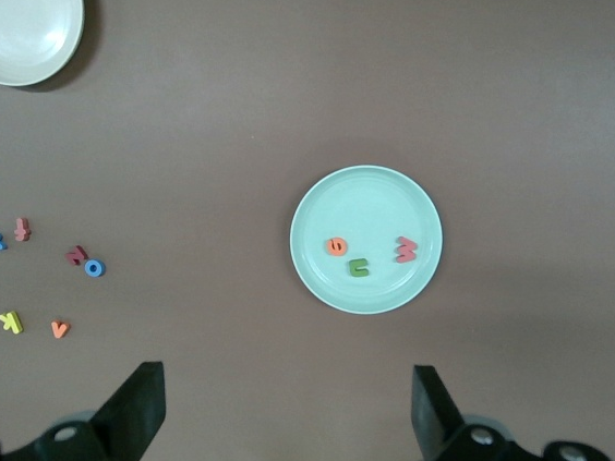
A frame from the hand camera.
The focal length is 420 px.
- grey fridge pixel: not in the image
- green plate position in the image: (x=366, y=191)
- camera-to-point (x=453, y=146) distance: 54cm
